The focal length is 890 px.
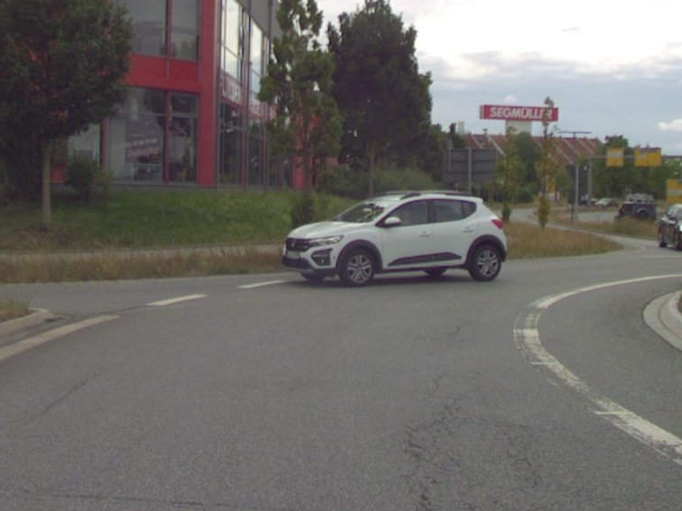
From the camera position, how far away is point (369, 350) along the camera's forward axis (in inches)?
361

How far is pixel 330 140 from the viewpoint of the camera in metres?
20.2

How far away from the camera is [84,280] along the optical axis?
16371 mm

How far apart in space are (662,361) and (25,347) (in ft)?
20.4

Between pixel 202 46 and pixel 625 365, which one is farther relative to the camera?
pixel 202 46

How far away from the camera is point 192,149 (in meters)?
33.5

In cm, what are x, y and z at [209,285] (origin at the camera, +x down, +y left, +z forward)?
(55, 250, 1674)

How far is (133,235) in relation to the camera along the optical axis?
78.1 feet

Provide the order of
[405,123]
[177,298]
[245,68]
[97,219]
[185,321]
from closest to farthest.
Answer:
[185,321]
[177,298]
[97,219]
[405,123]
[245,68]

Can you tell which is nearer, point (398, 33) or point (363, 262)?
point (363, 262)

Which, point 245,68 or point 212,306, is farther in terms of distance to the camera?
point 245,68

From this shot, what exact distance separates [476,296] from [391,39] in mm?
18208

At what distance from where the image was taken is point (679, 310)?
38.4 feet

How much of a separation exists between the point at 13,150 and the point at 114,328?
1681 cm

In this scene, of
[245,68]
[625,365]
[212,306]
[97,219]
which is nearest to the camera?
[625,365]

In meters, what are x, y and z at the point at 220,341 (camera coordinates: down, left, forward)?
(0.89, 1.31, 9.54)

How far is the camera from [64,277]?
1649cm

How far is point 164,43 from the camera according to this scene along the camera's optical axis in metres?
33.8

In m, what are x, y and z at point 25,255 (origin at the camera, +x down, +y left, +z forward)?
(0.01, 7.77, 21.37)

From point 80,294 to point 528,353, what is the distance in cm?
855

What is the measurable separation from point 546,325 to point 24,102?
565 inches

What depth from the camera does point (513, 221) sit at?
1654 centimetres

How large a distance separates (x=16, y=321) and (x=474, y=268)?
852 cm
